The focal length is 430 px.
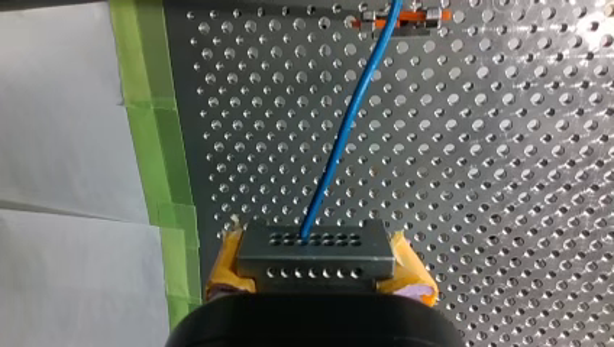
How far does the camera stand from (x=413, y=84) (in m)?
0.34

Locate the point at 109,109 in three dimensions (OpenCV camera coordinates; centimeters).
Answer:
(-18.4, -7.1, 40.3)

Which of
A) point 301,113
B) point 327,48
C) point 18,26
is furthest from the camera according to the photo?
point 18,26

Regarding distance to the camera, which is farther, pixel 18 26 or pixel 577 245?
pixel 18 26

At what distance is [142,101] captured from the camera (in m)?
0.39

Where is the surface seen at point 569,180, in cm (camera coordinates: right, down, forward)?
(20.5, -0.5, 34.5)

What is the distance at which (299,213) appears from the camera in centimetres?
40.3

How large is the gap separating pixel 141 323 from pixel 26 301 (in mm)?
162

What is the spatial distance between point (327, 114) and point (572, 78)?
0.600ft

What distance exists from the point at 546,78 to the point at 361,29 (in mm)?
141

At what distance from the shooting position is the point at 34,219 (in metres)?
0.47

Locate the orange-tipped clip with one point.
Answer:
[401,16]

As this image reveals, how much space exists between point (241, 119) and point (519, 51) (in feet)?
0.74

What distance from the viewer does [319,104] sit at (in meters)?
0.36

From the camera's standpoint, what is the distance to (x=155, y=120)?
0.40 m

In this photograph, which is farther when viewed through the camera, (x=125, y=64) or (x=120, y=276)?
(x=120, y=276)

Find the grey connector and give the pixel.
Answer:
(314,250)

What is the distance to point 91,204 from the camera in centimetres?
44.9

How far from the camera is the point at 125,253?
0.46 meters
